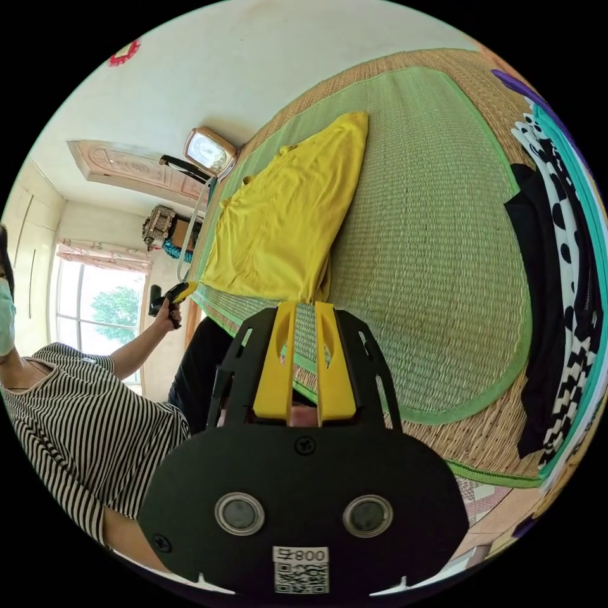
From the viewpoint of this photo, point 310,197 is 11.4 inches away.
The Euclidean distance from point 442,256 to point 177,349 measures 165.3 inches.
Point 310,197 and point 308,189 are 1.2 inches apart.
